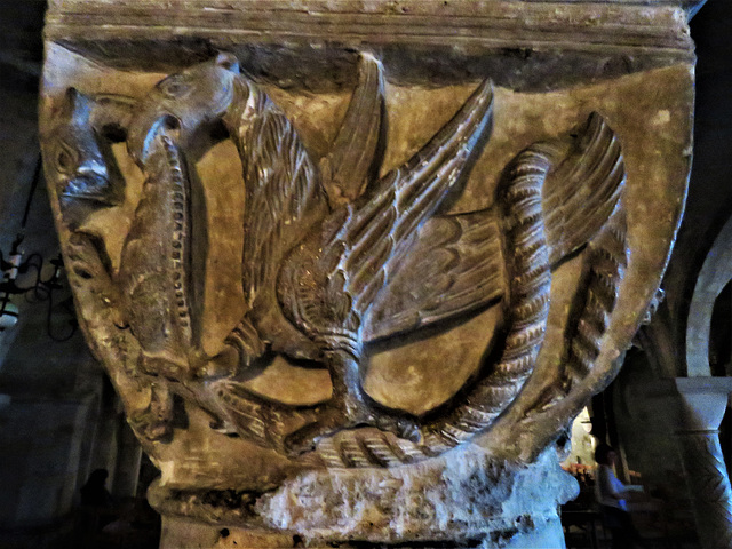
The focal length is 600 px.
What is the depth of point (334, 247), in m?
0.516
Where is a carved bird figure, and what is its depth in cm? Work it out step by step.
Location: (345, 236)
Opposite edges: (126, 246), (606, 219)
Apparent size = √((606 − 126)² + (246 − 219)²) = 481 px
Actual size ≈ 44.0 cm
Distance = focal length × actual size / apparent size = 600 × 44.0 / 481 = 54.9 cm
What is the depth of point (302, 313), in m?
0.512
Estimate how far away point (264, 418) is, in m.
0.553
